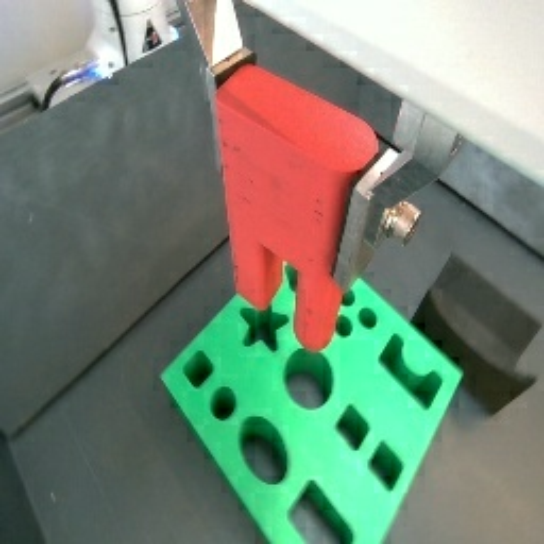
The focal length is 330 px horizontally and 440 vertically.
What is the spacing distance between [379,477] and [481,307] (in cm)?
22.8

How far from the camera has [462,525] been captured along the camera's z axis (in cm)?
33.2

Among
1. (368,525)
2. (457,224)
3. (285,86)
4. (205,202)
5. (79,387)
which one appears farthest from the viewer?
(457,224)

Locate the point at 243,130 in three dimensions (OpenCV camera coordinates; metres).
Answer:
(-0.009, -0.043, 0.131)

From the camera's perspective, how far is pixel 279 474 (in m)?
0.347

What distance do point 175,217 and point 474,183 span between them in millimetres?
461

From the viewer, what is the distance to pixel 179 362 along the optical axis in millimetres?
352

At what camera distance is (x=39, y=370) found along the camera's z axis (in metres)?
0.363

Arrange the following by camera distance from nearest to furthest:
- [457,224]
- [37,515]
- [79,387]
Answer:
[37,515], [79,387], [457,224]

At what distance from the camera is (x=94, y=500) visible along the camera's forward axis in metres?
0.335

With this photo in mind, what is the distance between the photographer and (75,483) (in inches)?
13.43

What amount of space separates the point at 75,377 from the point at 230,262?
0.220 meters

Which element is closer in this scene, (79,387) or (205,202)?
(79,387)

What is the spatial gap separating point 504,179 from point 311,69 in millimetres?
323

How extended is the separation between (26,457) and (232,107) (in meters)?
0.382

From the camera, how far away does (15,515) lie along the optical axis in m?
0.302

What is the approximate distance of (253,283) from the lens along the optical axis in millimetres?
192

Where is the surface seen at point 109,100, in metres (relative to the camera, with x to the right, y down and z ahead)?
(-0.183, -0.152, 0.387)

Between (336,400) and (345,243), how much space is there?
240 millimetres

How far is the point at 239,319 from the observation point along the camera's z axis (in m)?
0.378

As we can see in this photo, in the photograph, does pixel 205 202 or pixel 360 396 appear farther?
pixel 205 202

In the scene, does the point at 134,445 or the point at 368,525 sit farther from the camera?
the point at 134,445

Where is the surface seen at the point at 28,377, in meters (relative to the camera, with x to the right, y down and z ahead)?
(-0.257, 0.084, 0.358)
